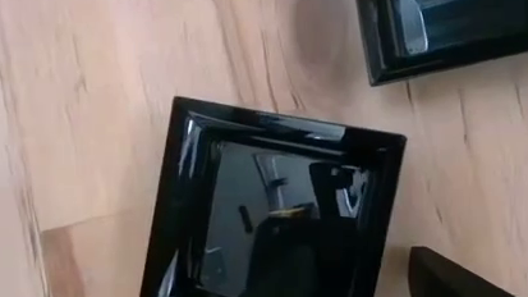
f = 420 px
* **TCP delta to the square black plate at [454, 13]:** right by 0.8 in; up by 2.4 in; forward by 0.4 in
